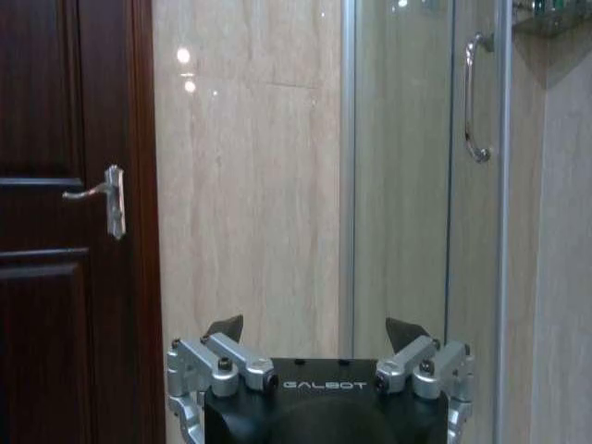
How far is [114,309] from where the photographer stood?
83.0 cm

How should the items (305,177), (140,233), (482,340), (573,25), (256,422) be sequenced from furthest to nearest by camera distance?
(573,25), (305,177), (140,233), (482,340), (256,422)

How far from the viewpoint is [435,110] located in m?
0.58

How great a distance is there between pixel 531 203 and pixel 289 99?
1.00m

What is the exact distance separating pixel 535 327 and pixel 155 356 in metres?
1.36

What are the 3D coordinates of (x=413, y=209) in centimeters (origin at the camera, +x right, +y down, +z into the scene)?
(25.1, -2.5, 65.2)

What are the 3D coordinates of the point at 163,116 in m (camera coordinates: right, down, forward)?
(-0.340, -0.204, 0.752)

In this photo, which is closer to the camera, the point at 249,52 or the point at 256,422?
the point at 256,422

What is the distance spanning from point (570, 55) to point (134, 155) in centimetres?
146.3

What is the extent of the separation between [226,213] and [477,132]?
592mm

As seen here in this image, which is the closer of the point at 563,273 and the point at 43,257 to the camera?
the point at 43,257

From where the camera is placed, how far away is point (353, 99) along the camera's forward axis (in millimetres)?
870

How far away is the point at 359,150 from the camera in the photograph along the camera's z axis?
880 mm

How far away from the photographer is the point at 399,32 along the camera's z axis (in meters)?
0.71

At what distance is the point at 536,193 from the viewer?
1.16 metres

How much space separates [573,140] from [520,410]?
2.612 feet

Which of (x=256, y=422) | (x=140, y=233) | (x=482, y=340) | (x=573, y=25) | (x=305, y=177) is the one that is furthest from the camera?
(x=573, y=25)

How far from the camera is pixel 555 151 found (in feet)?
3.67

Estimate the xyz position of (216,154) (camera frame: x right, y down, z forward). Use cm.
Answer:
(-21.6, -13.9, 79.5)

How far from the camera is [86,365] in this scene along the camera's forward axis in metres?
0.82

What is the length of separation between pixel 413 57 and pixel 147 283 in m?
0.74

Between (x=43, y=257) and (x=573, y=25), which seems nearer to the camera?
(x=43, y=257)

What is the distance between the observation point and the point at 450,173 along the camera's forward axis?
1.769 ft
